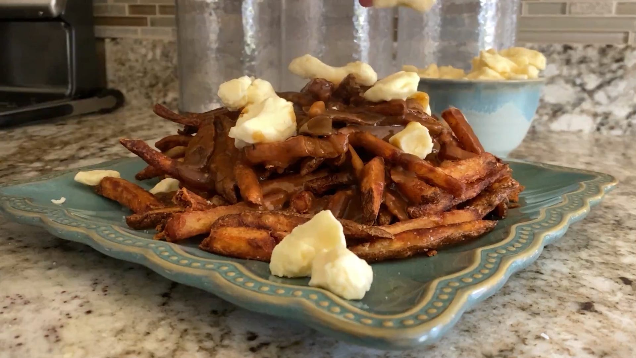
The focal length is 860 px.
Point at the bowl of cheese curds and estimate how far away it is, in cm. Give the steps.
Position in the image: (489, 94)
Edges: (402, 69), (537, 100)
Span in the image = sqrt((537 - 402)^2 + (100 - 69)^2) = 139 px
True span ≈ 9.8 cm
Depth = focal length * true span / span in the image = 860 * 9.8 / 139 = 60.6 cm
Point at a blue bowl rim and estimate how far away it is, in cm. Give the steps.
Position in the image: (483, 81)
Edges: (420, 81), (544, 81)
Span in the image = 544 - 420 = 124 px
True span ≈ 8.8 cm
Depth = focal length * true span / span in the image = 860 * 8.8 / 124 = 61.0 cm
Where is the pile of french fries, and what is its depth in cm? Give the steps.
Position in the image: (319, 178)
Edges: (96, 187), (510, 178)
Span in the image = sqrt((510 - 96)^2 + (187 - 178)^2) = 414 px
True span ≈ 21.9 cm
Depth = focal length * true span / span in the image = 860 * 21.9 / 414 = 45.5 cm
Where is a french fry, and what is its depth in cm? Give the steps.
Position in the image: (421, 241)
Edges: (355, 253), (495, 224)
Span in the image = sqrt((495 - 355)^2 + (253 - 224)^2) = 143 px
True span ≈ 6.9 cm
Depth = focal length * true span / span in the image = 860 * 6.9 / 143 = 41.5 cm
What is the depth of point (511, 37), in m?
0.756
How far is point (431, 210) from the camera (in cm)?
43.6
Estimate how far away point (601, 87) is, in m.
0.755
